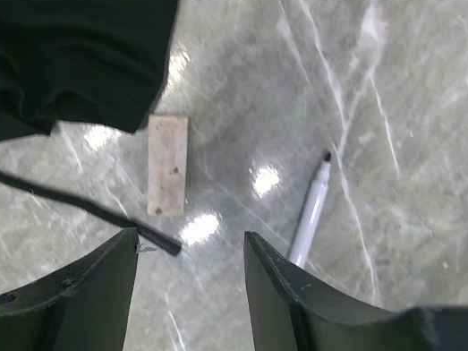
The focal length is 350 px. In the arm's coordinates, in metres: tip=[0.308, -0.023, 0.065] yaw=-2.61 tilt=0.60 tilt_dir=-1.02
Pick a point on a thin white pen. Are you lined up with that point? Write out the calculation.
Thin white pen: at (319, 185)
Going straight down, the gripper lands at: (197, 200)
Error right in the picture ≈ 0.068 m
Error up in the picture ≈ 0.011 m
Picture right, in the arm's axes = (cos(yaw), sin(yaw)) = (cos(-2.61), sin(-2.61)) = (-0.862, -0.507)
Picture up, in the arm's axes = (-sin(yaw), cos(yaw)) = (0.507, -0.862)
Move = error right × picture right + error up × picture up = 0.068 × (-0.862, -0.507) + 0.011 × (0.507, -0.862) = (-0.053, -0.044) m
Goal = tip + move = (0.308, -0.023) + (-0.053, -0.044) = (0.255, -0.067) m
Distance to move = √((-0.053)² + (-0.044)²) = 0.069 m
Lined up (within 0.02 m)? 0.069 ≥ 0.02, so no
